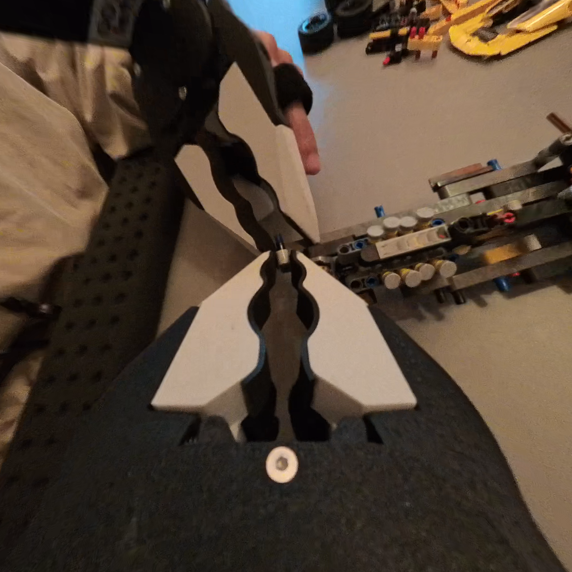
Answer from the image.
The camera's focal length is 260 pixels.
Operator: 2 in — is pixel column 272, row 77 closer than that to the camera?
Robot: No.
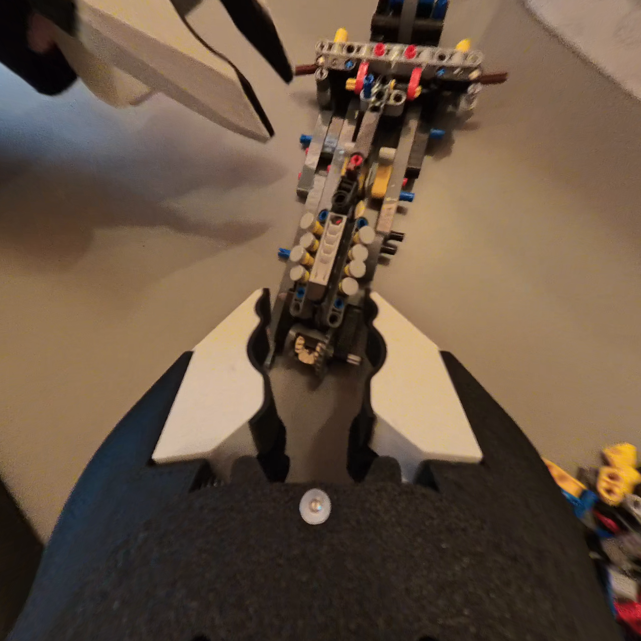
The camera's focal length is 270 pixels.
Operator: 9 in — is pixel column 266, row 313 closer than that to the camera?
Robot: Yes.
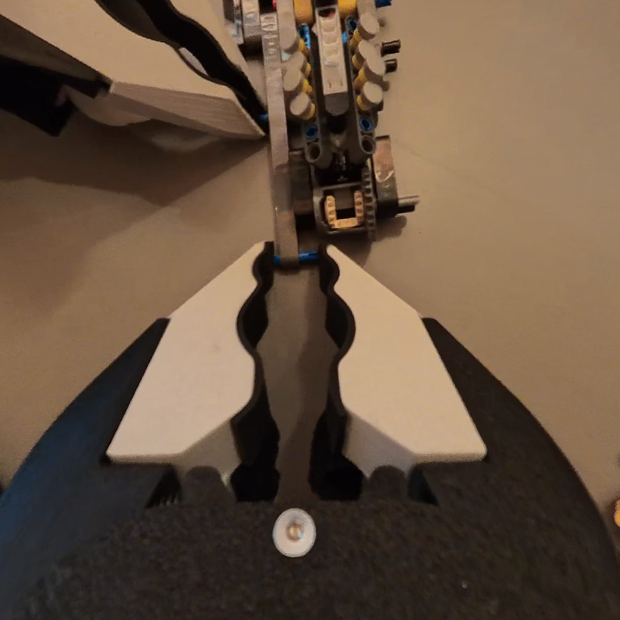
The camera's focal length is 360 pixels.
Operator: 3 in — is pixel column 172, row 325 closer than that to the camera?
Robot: No.
